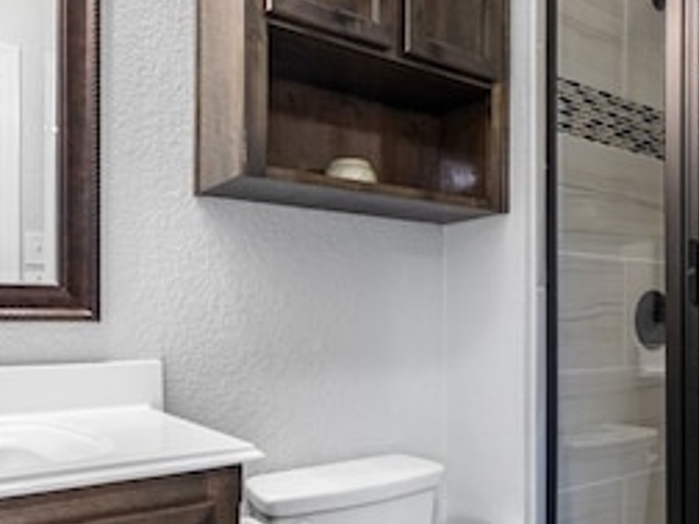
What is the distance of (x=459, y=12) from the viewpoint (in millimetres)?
1640

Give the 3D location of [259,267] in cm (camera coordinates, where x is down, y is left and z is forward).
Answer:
(2, 19, 160)

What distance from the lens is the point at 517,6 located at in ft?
5.80

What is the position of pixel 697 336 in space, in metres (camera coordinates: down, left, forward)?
(0.16, -0.74, 1.46)

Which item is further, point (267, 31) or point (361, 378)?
point (361, 378)

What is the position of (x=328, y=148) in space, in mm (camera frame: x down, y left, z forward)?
(-259, 40, 1706)

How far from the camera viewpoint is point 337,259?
171 cm

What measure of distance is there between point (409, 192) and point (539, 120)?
42 cm

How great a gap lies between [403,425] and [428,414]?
0.09 metres

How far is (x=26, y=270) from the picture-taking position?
1.34m

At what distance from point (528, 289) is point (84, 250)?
97 centimetres

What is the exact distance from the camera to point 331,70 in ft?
5.40

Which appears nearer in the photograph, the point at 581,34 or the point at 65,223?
the point at 65,223

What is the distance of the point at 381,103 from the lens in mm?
1805

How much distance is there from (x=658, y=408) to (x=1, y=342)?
133 cm

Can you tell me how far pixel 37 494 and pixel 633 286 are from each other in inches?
51.3

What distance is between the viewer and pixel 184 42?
152 centimetres

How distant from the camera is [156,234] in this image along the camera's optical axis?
1.47 meters

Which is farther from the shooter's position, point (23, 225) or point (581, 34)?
point (581, 34)

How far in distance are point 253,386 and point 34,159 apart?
620 millimetres

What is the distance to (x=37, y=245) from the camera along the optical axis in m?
1.35
